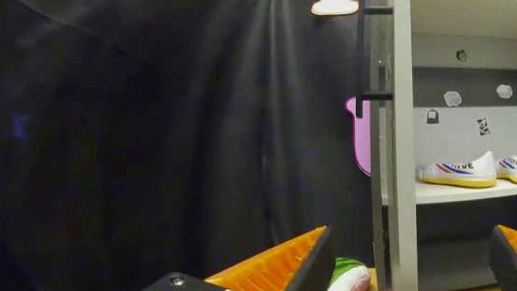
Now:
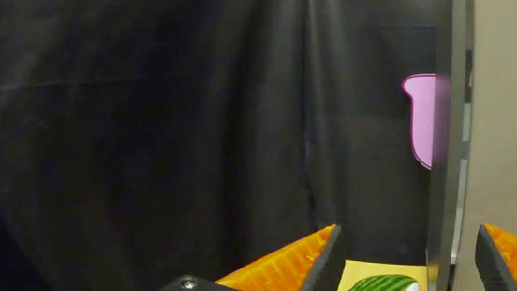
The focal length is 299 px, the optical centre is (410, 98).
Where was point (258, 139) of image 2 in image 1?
[223, 143]
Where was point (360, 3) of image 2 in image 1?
[312, 41]
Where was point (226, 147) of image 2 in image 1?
[198, 141]
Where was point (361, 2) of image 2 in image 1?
[312, 40]
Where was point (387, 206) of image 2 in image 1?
[336, 217]
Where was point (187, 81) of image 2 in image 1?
[178, 76]
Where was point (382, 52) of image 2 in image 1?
[330, 82]
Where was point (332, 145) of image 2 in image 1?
[285, 160]
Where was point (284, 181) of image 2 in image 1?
[243, 187]
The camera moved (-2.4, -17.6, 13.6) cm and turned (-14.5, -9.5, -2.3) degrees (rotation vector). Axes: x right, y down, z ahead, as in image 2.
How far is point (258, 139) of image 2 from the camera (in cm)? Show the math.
Match in image 1: (223, 143)
Lens distortion: too large to triangulate
Depth ≈ 63.8 cm
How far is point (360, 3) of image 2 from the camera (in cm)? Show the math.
Match in image 1: (312, 41)
Lens distortion: too large to triangulate
Depth ≈ 78.1 cm
